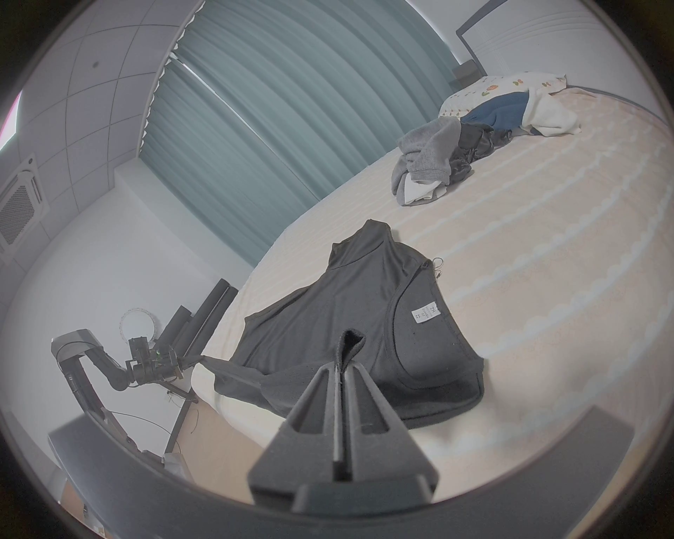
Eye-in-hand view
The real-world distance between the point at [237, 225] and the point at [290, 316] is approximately 2.23m.
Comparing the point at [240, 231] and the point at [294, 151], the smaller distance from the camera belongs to the point at [294, 151].
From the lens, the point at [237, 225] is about 2.18m away.
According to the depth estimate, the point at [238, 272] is 2.49m from the camera.
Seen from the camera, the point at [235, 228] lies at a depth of 2.20m.
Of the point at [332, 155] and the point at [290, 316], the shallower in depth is the point at [290, 316].
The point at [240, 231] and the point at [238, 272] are 0.64m apart.
